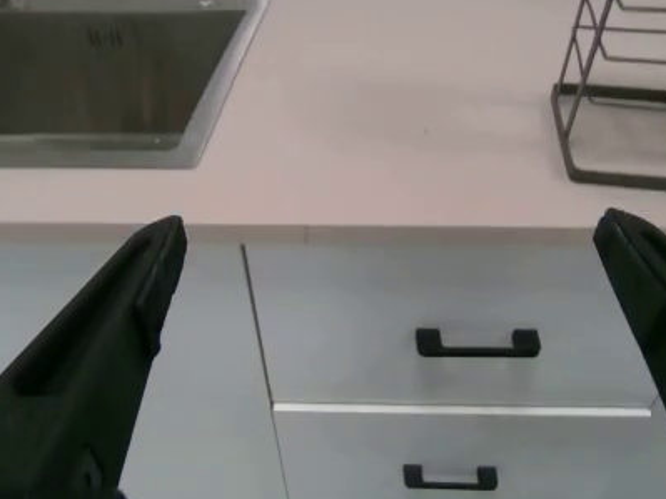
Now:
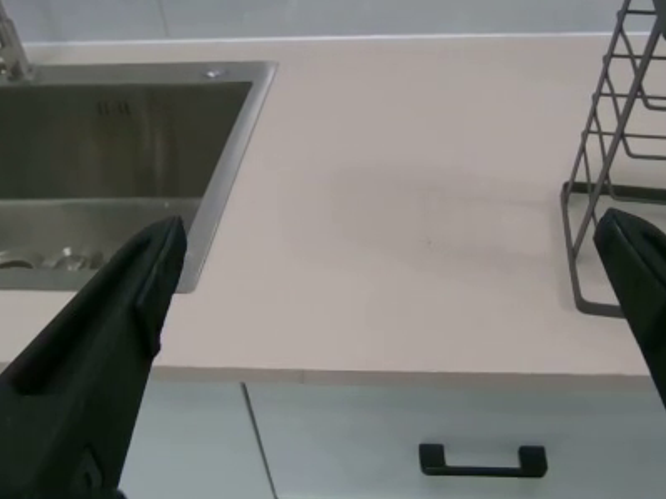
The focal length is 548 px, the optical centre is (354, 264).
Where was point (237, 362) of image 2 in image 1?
[239, 221]
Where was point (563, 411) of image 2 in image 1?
[556, 281]
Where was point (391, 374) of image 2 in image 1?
[393, 226]
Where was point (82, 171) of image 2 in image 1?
[71, 104]
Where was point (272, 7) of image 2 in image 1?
out of view
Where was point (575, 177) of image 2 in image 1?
[563, 79]
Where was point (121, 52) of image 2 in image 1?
out of view
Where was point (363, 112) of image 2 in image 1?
[355, 33]
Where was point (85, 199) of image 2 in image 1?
[74, 134]
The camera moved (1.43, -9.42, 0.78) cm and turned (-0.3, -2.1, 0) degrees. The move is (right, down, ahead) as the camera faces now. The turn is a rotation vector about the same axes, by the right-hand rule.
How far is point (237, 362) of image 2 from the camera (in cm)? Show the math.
Match in image 1: (239, 221)
Lens distortion: small
Corrected for the turn = (239, 221) rotated by (0.3, 2.1, 0) degrees = (260, 218)
Parallax in y = 218 − 362 = -144 px
Pixels from centre = 218 − 264 = -46 px
Depth = (focal length × move down − pixels from centre × move ahead) ÷ parallax = (548 × (-9.42) − (-46) × 0.78) ÷ (-144) = (-5162.16 − (-35.88)) ÷ (-144) = -5126.28 ÷ (-144) = 35.6 cm
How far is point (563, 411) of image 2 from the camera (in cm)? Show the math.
Match in image 1: (556, 281)
Lens distortion: small
Corrected for the turn = (556, 281) rotated by (0.3, 2.1, 0) degrees = (579, 278)
Parallax in y = 278 − 411 = -133 px
Pixels from centre = 278 − 264 = 14 px
Depth = (focal length × move down − pixels from centre × move ahead) ÷ parallax = (548 × (-9.42) − 14 × 0.78) ÷ (-133) = (-5162.16 − 10.92) ÷ (-133) = -5173.08 ÷ (-133) = 38.9 cm
